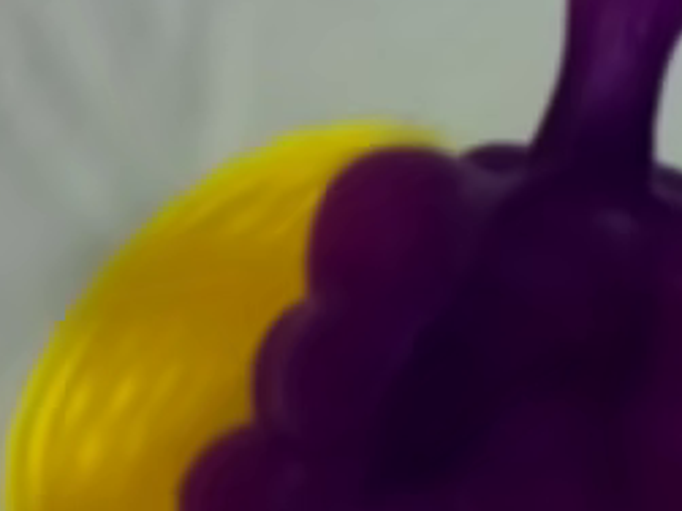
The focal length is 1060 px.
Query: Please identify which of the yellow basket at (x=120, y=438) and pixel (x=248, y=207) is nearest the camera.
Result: pixel (x=248, y=207)
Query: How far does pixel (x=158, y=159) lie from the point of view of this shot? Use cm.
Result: 42.1
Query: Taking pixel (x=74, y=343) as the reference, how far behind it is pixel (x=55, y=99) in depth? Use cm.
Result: 13.3
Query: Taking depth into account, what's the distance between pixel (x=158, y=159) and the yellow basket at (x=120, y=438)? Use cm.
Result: 12.0
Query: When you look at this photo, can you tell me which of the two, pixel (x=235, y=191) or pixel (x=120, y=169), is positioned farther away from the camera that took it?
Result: pixel (x=120, y=169)
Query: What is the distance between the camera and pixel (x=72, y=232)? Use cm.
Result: 43.9
